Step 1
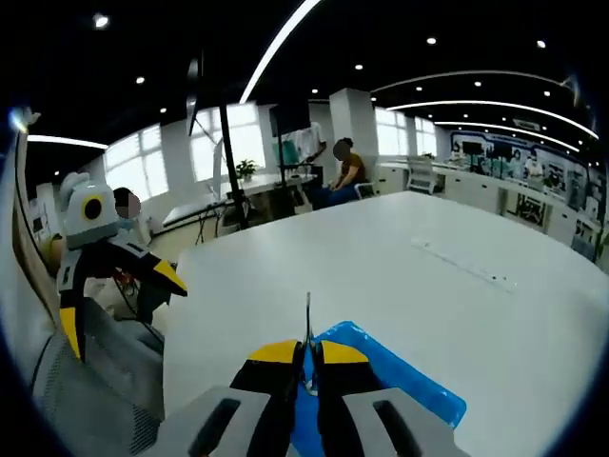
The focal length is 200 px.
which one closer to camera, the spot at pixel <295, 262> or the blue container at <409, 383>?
The blue container at <409, 383>
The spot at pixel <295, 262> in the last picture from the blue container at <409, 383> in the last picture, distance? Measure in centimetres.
35cm
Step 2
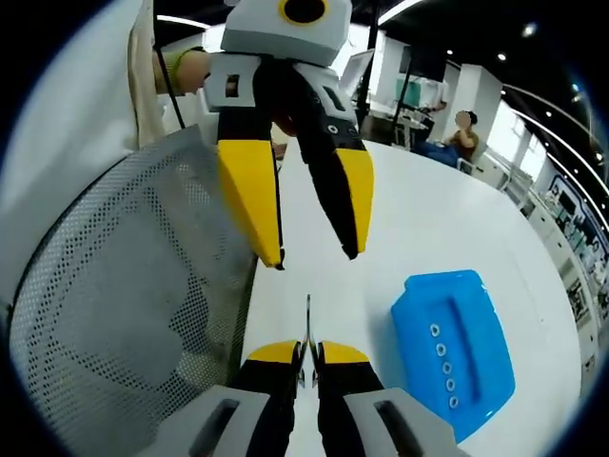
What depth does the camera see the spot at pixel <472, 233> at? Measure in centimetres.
33cm
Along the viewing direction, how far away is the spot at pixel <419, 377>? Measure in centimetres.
13cm
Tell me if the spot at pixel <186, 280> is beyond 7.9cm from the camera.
Yes
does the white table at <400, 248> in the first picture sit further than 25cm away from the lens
Yes
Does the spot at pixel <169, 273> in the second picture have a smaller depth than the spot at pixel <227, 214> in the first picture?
Yes
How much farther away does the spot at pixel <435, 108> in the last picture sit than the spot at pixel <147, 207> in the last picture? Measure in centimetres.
138cm
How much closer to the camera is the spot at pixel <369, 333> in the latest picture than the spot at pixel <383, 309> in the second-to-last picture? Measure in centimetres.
10cm
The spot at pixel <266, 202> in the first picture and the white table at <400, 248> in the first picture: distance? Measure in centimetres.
248cm
